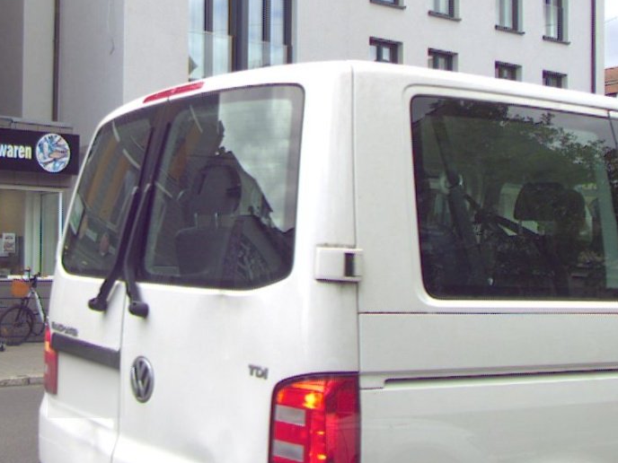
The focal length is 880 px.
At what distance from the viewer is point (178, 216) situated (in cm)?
354

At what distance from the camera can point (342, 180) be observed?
2298mm

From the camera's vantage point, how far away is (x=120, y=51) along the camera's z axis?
15.0 meters

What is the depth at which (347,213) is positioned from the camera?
2.28m

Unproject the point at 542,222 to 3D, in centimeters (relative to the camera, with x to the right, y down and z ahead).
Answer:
(119, -5, 490)

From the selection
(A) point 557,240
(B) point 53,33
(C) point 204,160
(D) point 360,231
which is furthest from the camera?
(B) point 53,33

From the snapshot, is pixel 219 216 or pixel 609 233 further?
pixel 219 216

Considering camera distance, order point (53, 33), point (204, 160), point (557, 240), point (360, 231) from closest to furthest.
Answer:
1. point (360, 231)
2. point (204, 160)
3. point (557, 240)
4. point (53, 33)

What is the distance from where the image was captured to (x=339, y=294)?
2.22 metres

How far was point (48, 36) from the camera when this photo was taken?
16947mm

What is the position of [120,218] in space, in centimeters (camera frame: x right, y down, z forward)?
(-59, -4, 272)

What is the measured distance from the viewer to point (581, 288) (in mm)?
2776

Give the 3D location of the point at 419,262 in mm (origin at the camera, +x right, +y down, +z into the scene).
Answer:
(286, 81, 2501)

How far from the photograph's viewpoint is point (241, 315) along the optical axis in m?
2.28

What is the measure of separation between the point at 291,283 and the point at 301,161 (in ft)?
1.02

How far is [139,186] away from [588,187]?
1.40m

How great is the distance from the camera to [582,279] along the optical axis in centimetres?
279

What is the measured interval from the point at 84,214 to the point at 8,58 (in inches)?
578

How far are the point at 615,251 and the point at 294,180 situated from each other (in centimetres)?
114

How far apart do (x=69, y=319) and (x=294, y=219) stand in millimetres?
1089

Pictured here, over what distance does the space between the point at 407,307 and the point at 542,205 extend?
261 centimetres

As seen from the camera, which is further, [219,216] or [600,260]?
[219,216]
